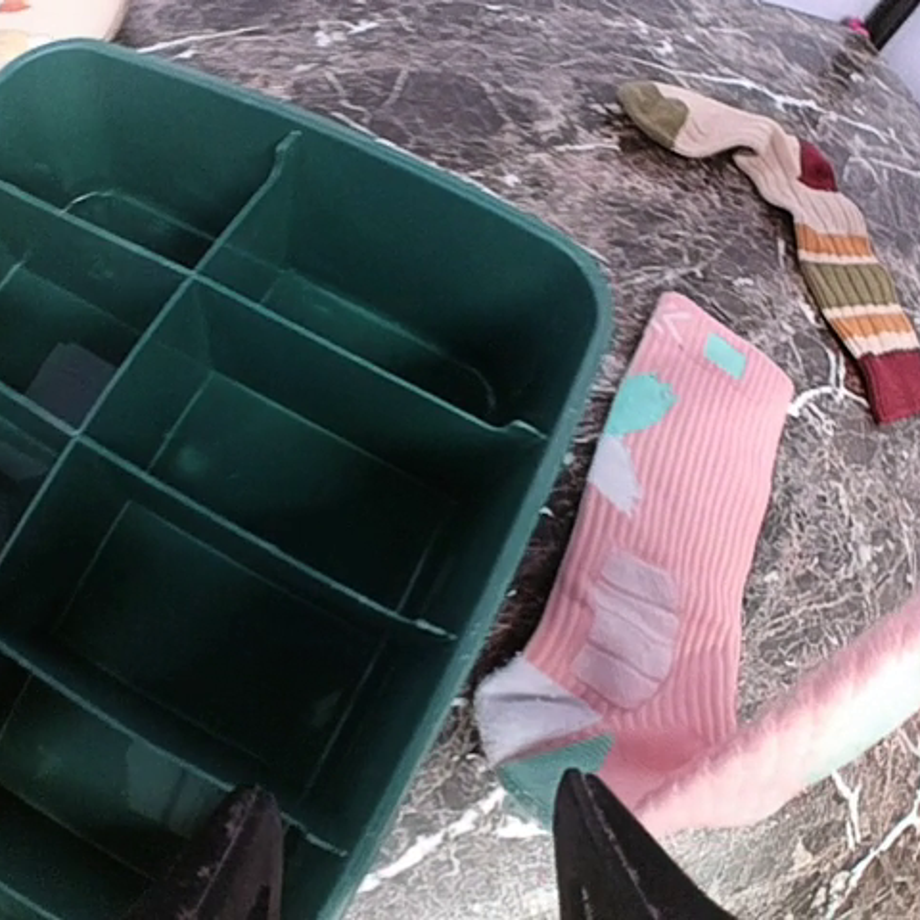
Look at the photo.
**Question:** Could you tell me how far to the left or right the green tray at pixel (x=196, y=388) is from the fingers (centimetres)? Just the number. Use signs: + is right.
**Answer:** -8.1

**Question:** Tell me whether the striped tan sock at pixel (x=851, y=286) is left or right of the end effector.
**Answer:** right

**Question:** To point directly at the striped tan sock at pixel (x=851, y=286), which way does the arm need to shift in the wrist camera view, upward or downward?
**Answer:** up

